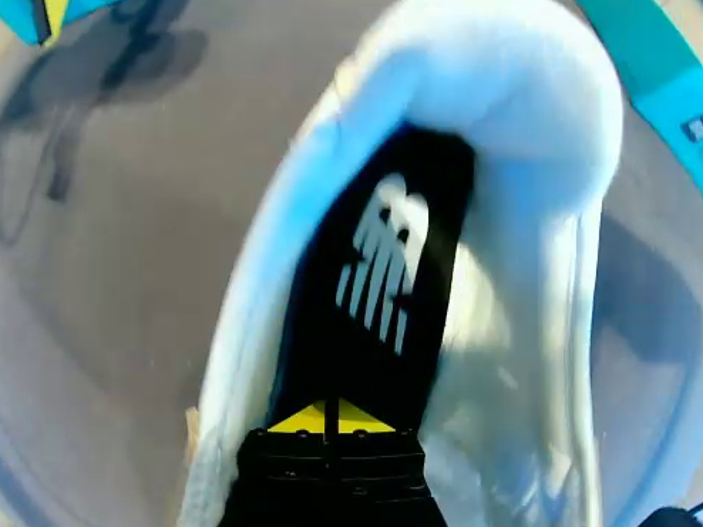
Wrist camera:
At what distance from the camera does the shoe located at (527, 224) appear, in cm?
Roughly 14.9 cm.
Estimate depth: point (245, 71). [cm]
Around 14.3 cm.
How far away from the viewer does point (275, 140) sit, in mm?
About 140 mm from the camera.
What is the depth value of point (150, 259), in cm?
Estimated at 12.7 cm.
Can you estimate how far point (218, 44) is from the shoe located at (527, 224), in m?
Approximately 0.220 m.
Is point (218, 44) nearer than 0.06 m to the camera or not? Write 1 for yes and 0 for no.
0
